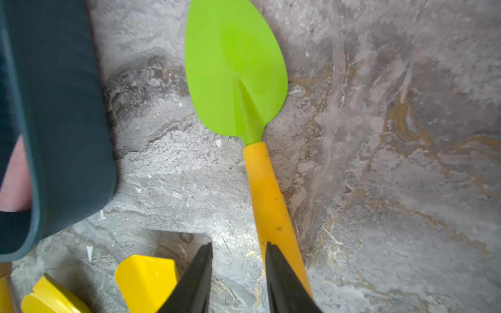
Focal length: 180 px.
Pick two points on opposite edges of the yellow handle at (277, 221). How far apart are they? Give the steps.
Real size ≈ 2.3 cm
Opposite edges: (256, 228), (290, 218)
Size in the image = sqrt((290 - 256)^2 + (228 - 218)^2) = 35 px
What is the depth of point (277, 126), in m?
0.13
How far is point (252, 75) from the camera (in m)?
0.13
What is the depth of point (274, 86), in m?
0.12
